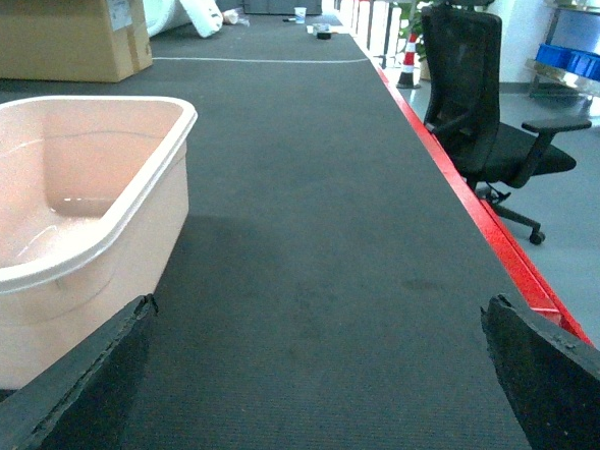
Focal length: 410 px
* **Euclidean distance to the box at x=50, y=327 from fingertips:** 22.2 centimetres.
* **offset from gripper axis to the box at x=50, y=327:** 15.5 centimetres left and 11.7 centimetres down.
